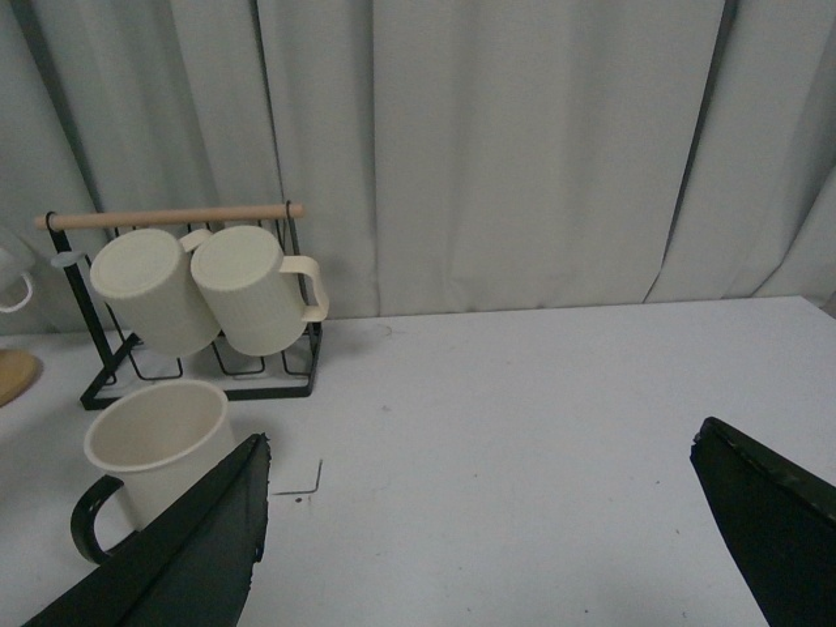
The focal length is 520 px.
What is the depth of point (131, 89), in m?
0.473
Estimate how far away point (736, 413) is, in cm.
48.3
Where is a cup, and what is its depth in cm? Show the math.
Pixel: (242, 271)
Edges: (230, 227), (295, 341)
Span in the image = sqrt((295 - 230)**2 + (341 - 227)**2) = 131 px
Physical span ~ 11.6 cm
Distance from the camera = focal length * physical span / span in the image = 520 * 11.6 / 131 = 46.0 cm
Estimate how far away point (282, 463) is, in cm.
44.3
